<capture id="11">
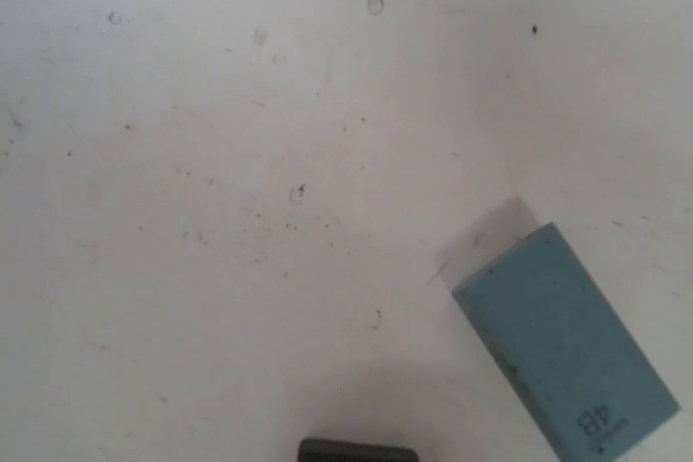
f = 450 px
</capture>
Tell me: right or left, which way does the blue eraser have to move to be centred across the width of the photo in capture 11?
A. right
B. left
B
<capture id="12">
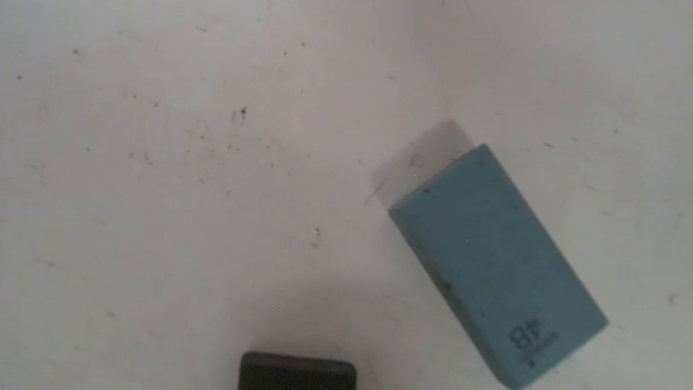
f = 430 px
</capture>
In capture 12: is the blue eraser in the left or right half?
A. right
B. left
A
